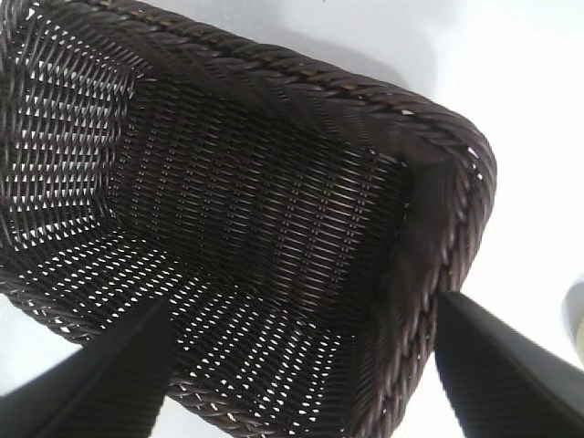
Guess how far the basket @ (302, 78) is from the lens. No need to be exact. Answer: 220 mm, roughly.
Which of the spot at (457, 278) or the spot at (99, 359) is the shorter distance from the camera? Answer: The spot at (99, 359), it seems.
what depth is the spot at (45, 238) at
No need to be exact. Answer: Depth: 331 mm.
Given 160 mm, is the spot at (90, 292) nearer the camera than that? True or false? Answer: false
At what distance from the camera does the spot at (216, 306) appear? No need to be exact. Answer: Depth: 321 mm.
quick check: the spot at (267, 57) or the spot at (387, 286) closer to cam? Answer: The spot at (267, 57), by the look of it.
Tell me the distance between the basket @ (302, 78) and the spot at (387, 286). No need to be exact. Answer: The distance is about 142 mm.
